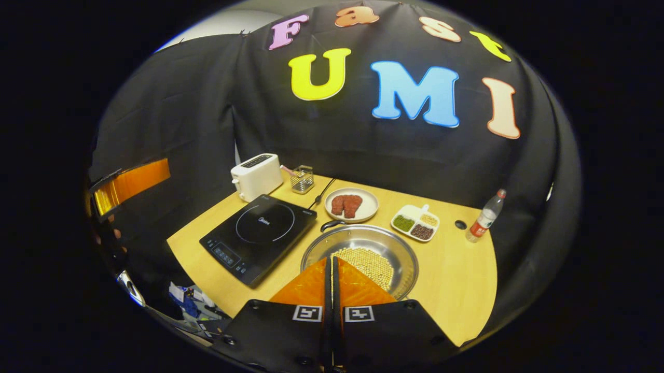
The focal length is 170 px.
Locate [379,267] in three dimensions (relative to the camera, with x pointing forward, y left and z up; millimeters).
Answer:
(394, -127, -235)

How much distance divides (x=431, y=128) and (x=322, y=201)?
1.827 feet

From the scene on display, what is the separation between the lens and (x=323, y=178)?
2.750 ft

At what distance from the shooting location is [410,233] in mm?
474

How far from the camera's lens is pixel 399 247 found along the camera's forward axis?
1.280 feet

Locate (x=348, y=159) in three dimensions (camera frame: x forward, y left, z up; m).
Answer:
(0.755, -0.073, 0.163)

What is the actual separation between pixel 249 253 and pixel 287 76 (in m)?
0.839

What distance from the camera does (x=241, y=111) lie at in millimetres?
771

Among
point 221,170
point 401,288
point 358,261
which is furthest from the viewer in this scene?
point 221,170

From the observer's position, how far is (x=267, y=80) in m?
0.602

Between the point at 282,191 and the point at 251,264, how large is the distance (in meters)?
0.453

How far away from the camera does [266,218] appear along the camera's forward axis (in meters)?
0.501

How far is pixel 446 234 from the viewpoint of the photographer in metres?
0.458

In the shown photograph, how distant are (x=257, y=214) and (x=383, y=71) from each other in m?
0.772

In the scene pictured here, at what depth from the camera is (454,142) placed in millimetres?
503

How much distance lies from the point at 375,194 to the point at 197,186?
1108mm

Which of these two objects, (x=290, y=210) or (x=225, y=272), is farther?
(x=290, y=210)

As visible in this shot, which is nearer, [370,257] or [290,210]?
[370,257]

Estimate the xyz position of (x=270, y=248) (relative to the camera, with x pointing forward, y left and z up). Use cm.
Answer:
(39.5, 16.8, -17.6)

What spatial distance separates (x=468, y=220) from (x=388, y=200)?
1.195ft

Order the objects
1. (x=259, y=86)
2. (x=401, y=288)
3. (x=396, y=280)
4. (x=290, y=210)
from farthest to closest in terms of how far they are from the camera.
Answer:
(x=259, y=86)
(x=290, y=210)
(x=396, y=280)
(x=401, y=288)

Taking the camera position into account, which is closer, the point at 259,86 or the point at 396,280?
the point at 396,280

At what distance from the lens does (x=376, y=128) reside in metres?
0.623
